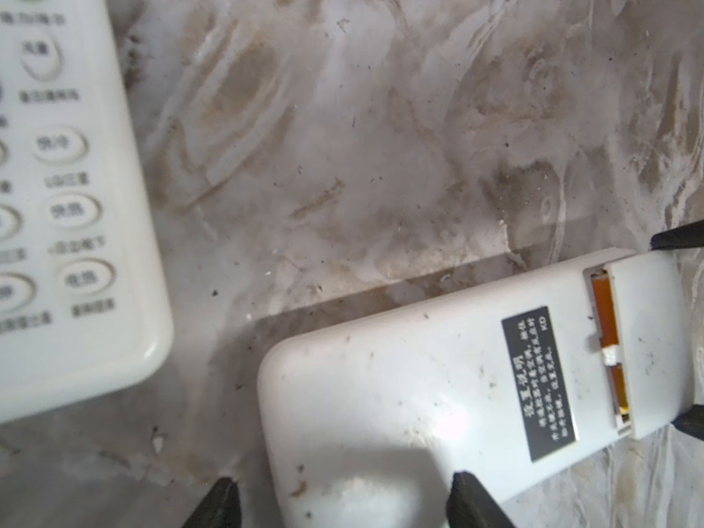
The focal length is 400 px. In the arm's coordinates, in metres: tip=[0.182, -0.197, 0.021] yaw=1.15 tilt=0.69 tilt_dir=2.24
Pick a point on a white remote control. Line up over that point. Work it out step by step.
White remote control: pixel (429, 411)
Spot straight below the gripper: (340, 505)
Offset right in the picture ≈ 0.022 m
Offset up in the picture ≈ 0.019 m
Picture right, in the arm's axes = (cos(yaw), sin(yaw)) = (cos(1.15), sin(1.15)) = (0.408, 0.913)
Picture up, in the arm's axes = (-sin(yaw), cos(yaw)) = (-0.913, 0.408)
Move = offset right × picture right + offset up × picture up = 0.022 × (0.408, 0.913) + 0.019 × (-0.913, 0.408) = (-0.008, 0.028) m
Target = tip + move = (0.182, -0.197) + (-0.008, 0.028) = (0.174, -0.169) m
Distance to move = √((-0.008)² + 0.028²) = 0.029 m
Lined up to begin with (within 0.02 m)? 0.029 ≥ 0.02, so no
